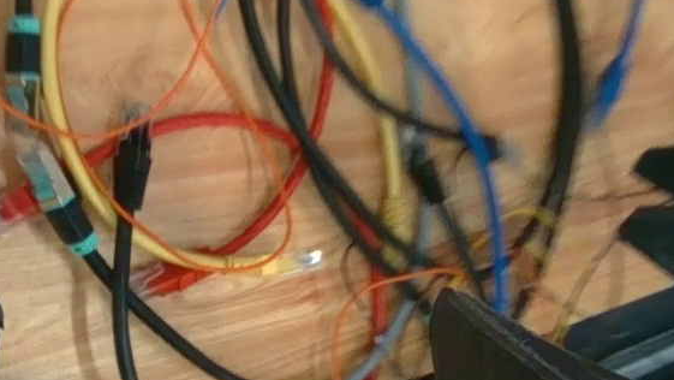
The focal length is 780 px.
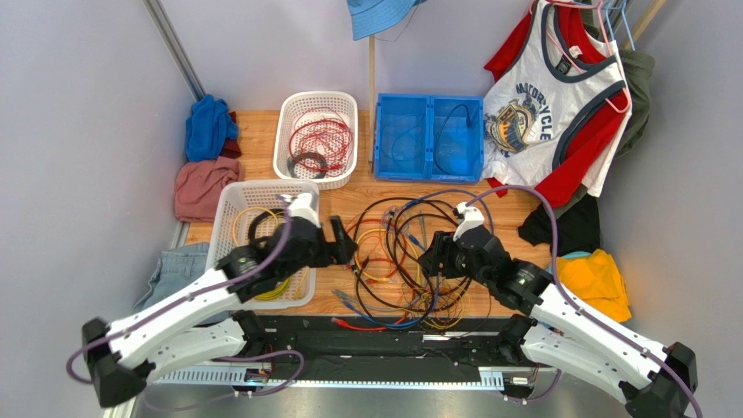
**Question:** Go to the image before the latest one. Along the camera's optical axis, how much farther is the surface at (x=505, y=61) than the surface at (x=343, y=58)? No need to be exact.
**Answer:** 99 millimeters

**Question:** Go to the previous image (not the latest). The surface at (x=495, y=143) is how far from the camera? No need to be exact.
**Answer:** 432 millimeters

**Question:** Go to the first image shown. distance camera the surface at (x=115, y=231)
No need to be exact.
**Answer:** 300 millimeters

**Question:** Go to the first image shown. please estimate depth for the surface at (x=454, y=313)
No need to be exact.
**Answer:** 140 millimeters

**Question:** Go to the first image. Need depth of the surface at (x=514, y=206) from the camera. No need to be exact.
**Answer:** 458 millimeters

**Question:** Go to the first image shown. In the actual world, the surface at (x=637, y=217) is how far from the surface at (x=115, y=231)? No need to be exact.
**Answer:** 188 millimeters

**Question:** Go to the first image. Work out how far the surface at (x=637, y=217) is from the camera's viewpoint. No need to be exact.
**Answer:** 278 millimeters

